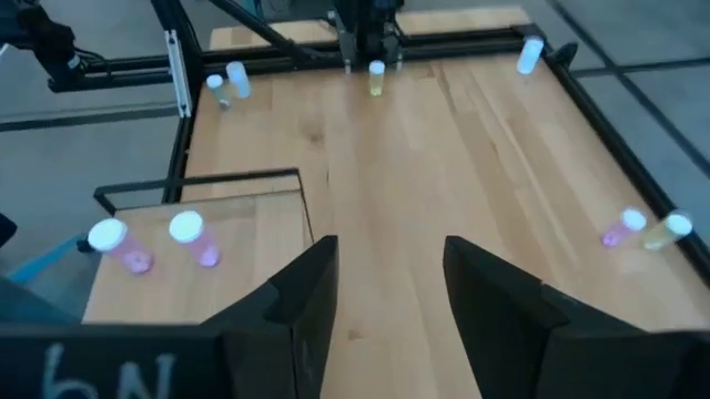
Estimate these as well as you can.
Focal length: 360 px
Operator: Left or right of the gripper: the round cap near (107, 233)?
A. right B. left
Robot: B
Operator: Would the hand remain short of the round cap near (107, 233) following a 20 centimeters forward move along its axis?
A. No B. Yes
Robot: A
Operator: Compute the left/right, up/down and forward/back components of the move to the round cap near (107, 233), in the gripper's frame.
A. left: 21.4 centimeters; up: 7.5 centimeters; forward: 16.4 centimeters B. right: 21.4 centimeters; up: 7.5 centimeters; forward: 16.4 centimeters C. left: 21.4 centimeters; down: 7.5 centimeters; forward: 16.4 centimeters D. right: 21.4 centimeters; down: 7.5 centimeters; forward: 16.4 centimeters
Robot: C
